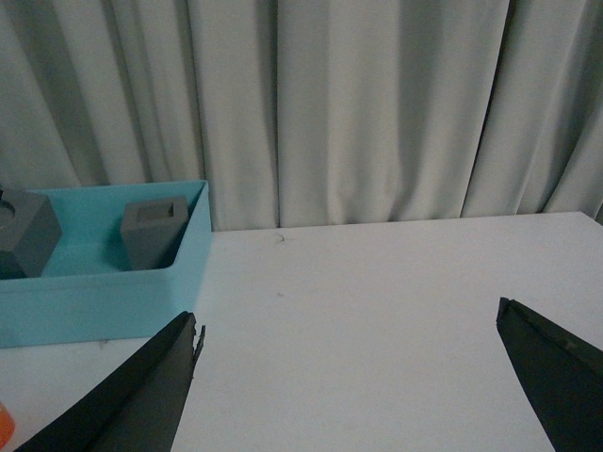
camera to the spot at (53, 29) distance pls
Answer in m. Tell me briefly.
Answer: Maybe 0.49 m.
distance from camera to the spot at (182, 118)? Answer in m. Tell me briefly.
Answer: Roughly 0.53 m.
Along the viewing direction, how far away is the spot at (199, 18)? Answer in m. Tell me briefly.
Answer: 0.46 m, roughly.
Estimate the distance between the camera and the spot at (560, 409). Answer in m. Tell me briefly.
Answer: Depth: 0.08 m.
